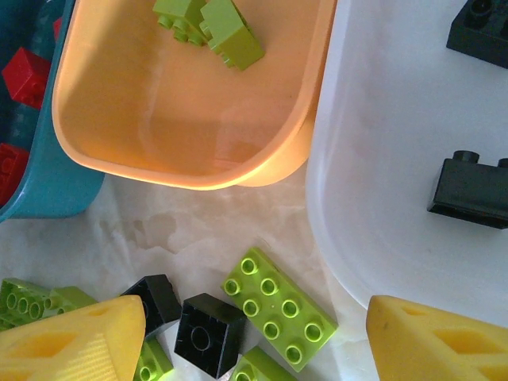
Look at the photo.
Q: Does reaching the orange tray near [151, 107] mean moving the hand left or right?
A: left
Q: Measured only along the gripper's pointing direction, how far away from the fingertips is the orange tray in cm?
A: 17.3
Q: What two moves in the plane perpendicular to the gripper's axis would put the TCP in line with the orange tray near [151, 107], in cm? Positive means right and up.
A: -7.8, 2.9
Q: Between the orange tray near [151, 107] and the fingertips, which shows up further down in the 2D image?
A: the fingertips
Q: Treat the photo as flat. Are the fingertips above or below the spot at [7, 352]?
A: above
